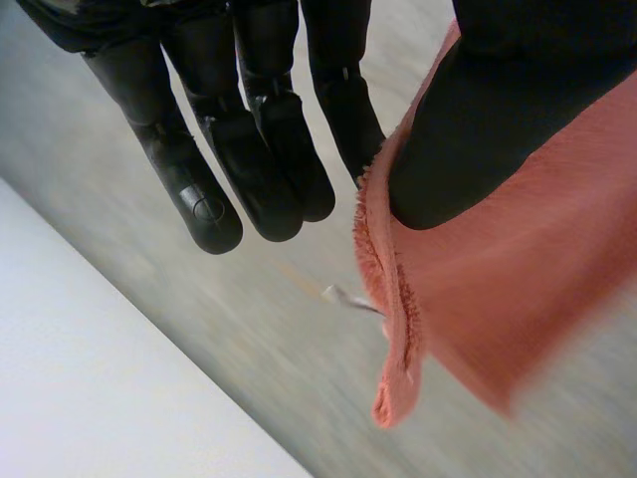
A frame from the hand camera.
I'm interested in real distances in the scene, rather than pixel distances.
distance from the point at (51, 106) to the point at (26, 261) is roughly 0.406 m
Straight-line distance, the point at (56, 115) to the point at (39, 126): 0.056 m.
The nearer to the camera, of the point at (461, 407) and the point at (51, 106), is the point at (461, 407).
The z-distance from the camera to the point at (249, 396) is 0.625 m.
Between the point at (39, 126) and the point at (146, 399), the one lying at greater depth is the point at (39, 126).
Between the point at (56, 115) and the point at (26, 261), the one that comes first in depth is the point at (26, 261).
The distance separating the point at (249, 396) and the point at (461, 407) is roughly 0.321 m.
